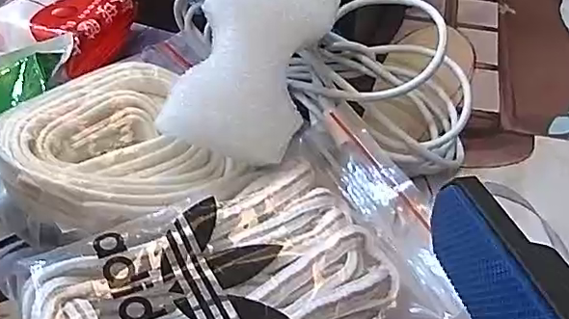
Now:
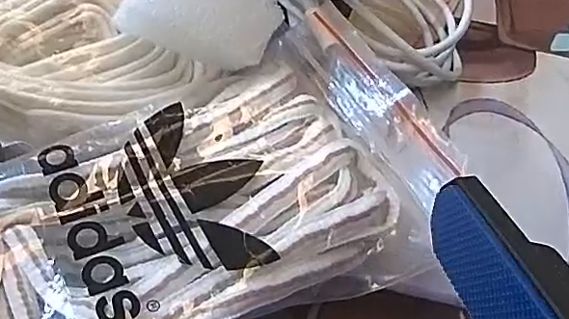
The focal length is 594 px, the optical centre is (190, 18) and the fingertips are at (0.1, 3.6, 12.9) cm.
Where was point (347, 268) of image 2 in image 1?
out of view
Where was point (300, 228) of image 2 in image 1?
[314, 301]
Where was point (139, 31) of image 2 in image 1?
[177, 132]
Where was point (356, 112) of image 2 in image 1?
[365, 201]
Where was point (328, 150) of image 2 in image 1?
[339, 236]
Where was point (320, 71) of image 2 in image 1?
[335, 165]
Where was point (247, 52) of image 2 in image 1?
[271, 152]
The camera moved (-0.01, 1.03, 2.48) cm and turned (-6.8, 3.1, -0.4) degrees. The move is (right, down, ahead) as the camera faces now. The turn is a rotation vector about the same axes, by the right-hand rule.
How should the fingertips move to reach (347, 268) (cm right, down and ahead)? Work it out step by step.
In image 1: out of view, so can't triangulate
Depth by eye ≈ 11.6 cm
Right of the camera ≈ 3.4 cm
Down from the camera ≈ 5.4 cm
Offset = (right, down, depth) − fingertips = (3.4, 5.4, 11.6) − (0.1, 3.6, 12.9) = (3.3, 1.8, -1.3) cm
Between the fingers? maybe
